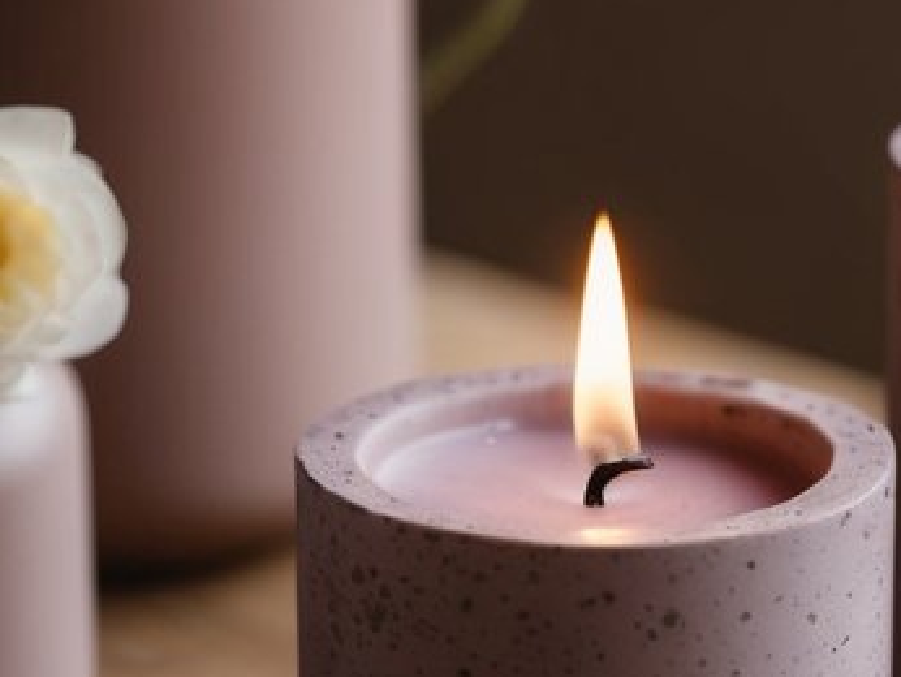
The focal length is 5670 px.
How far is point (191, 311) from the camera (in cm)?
97.8
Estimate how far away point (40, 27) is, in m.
0.95
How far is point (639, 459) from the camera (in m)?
0.78
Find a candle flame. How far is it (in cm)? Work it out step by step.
Pixel: (602, 355)
Opposite edges: (602, 209), (608, 456)
Span in the image = √((608 − 602)² + (456 − 209)²) = 247 px
Real span ≈ 3.4 cm
Distance from the camera = focal length × real span / span in the image = 5670 × 3.4 / 247 = 78.0 cm
